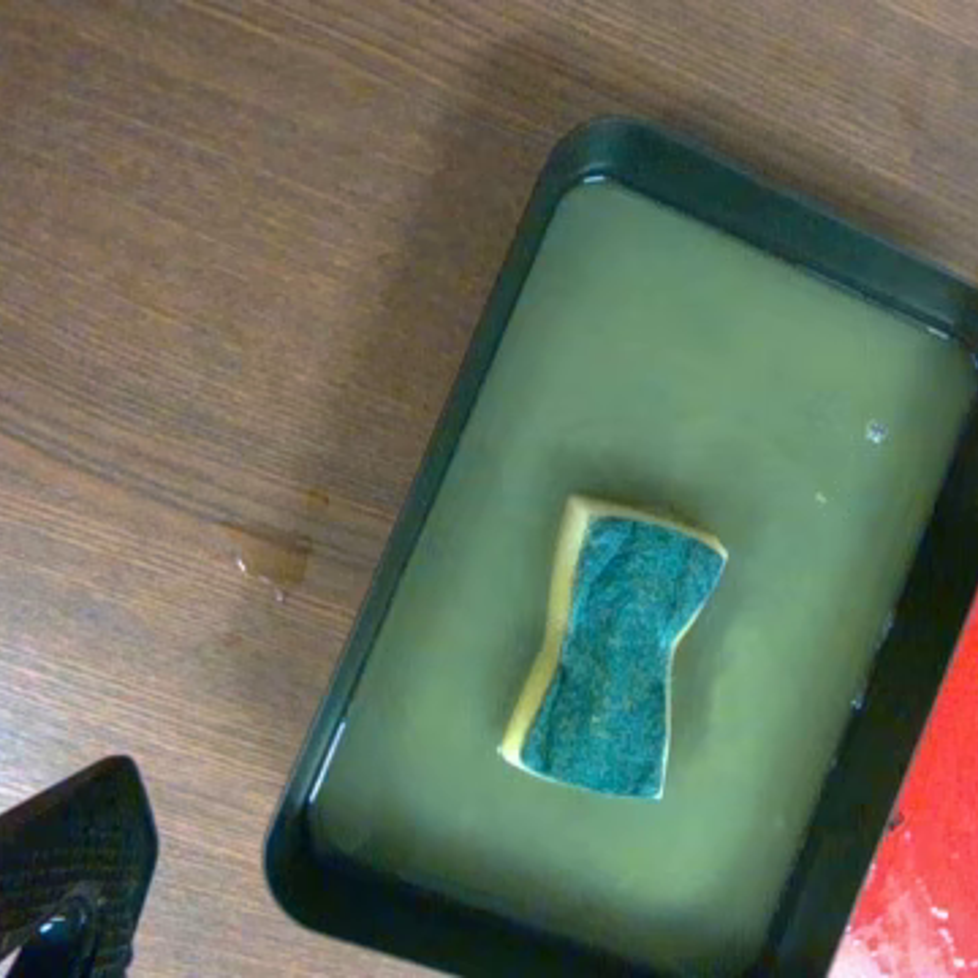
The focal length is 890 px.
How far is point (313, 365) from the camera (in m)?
0.305
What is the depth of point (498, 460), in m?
0.309
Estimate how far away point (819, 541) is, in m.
0.327
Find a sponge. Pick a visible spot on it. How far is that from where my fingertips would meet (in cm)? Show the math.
Where the fingertips would meet: at (583, 803), depth ≈ 9.5 cm
Sponge: at (634, 560), depth ≈ 29.0 cm
Forward = object depth − fingertip depth = 29.0 − 9.5 = 19.5 cm
Right of the fingertips ≈ 1.5 cm
Down from the fingertips ≈ -1.1 cm
Straight-line distance = √(forward² + right² + down²) = √(19.5² + 1.5² + (-1.1)²) = 19.6 cm
